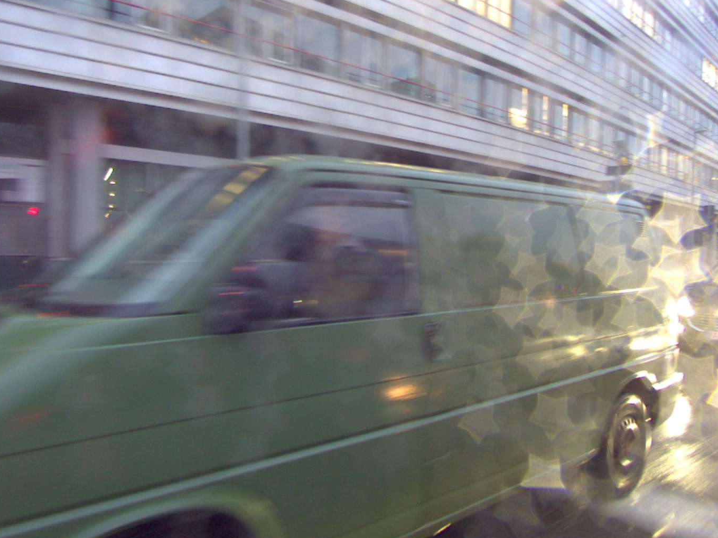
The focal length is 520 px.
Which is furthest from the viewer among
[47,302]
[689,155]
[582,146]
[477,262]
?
[689,155]

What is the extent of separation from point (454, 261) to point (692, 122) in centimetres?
3597

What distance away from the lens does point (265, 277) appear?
3.36 metres

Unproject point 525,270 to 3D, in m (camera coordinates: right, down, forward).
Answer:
(0.83, 0.01, 2.62)

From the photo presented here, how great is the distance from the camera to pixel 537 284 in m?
2.73

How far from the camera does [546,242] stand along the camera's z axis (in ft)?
9.25

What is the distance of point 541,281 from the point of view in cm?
271

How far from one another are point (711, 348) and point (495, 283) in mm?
6711

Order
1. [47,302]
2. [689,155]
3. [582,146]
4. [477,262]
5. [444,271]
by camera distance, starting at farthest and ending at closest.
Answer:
[689,155] > [582,146] > [477,262] > [444,271] > [47,302]

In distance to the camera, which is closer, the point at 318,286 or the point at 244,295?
the point at 318,286

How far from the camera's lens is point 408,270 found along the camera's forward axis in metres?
2.47

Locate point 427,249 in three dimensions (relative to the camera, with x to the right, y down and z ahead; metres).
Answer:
(0.30, -0.08, 2.29)

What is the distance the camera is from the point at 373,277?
2.29m

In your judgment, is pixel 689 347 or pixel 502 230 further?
pixel 689 347

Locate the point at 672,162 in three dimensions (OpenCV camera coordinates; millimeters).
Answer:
(17738, -5827, 29564)

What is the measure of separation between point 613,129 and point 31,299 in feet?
88.5

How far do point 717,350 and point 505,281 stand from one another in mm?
6538

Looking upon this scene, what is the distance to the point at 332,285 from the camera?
242 cm

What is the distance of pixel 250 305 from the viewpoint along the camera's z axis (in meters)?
3.33

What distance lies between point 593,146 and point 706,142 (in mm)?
15989

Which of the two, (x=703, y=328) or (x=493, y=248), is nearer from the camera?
(x=493, y=248)

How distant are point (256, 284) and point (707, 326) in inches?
274

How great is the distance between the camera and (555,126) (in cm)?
276
